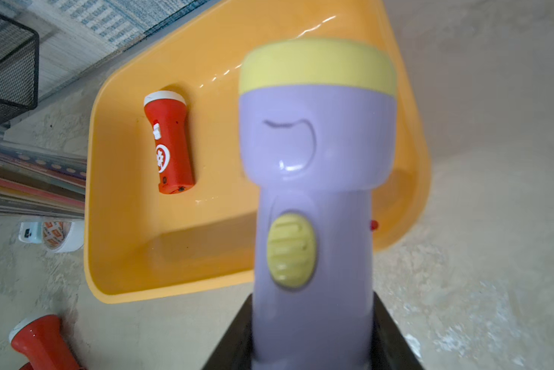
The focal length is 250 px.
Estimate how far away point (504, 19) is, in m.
0.22
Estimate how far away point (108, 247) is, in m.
0.29
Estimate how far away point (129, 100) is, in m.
0.34
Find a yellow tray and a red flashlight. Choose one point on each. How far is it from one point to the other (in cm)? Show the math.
Yellow tray: pixel (166, 245), depth ≈ 32.2 cm
Red flashlight: pixel (166, 110), depth ≈ 31.6 cm
Difference in the image plane ≈ 15.9 cm
Depth difference = 32.2 − 31.6 = 0.6 cm
Total distance = √(difference in the image plane² + depth difference²) = √(15.9² + 0.6²) = 15.9 cm
